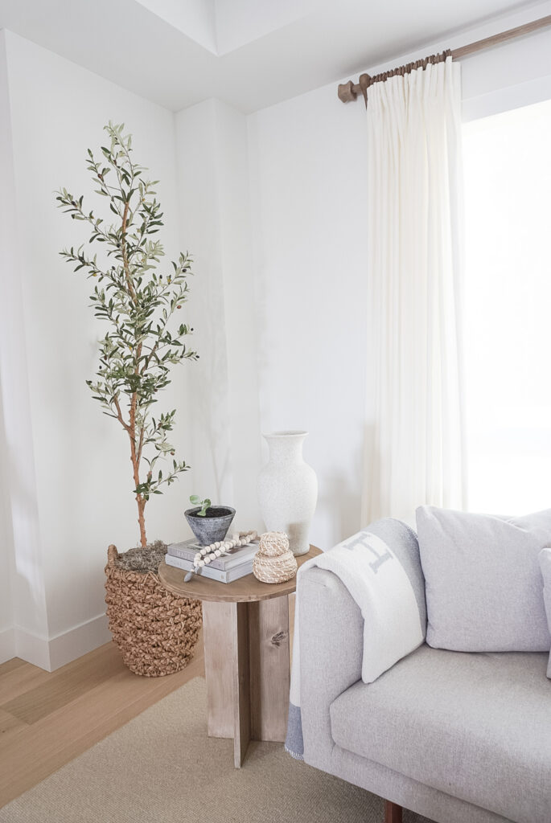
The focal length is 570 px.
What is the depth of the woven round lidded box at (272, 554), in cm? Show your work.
Edges: (274, 531), (274, 584)
True span: about 15.5 cm
Span in the image = 584 - 531 = 53 px
Depth = focal length * true span / span in the image = 570 * 15.5 / 53 = 166.7 cm
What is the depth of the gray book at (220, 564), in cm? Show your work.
Edges: (165, 555), (253, 556)
True span: about 28.1 cm
Span in the image = sqrt((253 - 165)^2 + (556 - 555)^2) = 88 px
Depth = focal length * true span / span in the image = 570 * 28.1 / 88 = 182.0 cm
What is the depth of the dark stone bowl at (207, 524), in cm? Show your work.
Edges: (184, 515), (234, 515)
True span: about 16.6 cm
Span in the image = 234 - 184 = 50 px
Depth = focal length * true span / span in the image = 570 * 16.6 / 50 = 189.2 cm
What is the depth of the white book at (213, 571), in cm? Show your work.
Edges: (165, 564), (252, 569)
True span: about 26.5 cm
Span in the image = sqrt((252 - 165)^2 + (569 - 564)^2) = 87 px
Depth = focal length * true span / span in the image = 570 * 26.5 / 87 = 173.6 cm
